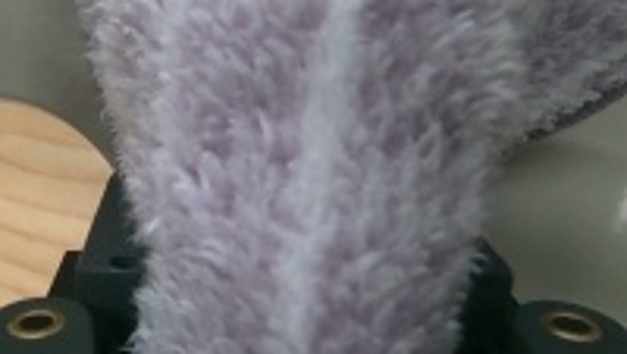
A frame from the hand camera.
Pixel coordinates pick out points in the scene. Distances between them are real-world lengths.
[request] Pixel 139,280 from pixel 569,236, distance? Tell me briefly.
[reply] Approximately 91 mm.
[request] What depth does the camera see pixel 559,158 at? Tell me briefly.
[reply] 148 mm.
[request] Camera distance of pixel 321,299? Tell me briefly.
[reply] Depth: 66 mm.
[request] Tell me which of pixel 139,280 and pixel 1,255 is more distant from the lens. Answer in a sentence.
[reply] That's pixel 1,255.
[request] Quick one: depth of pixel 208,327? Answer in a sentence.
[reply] The depth is 68 mm.
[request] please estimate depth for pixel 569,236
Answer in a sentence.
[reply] I'd estimate 137 mm.
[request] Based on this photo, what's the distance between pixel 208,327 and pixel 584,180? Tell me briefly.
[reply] ~100 mm
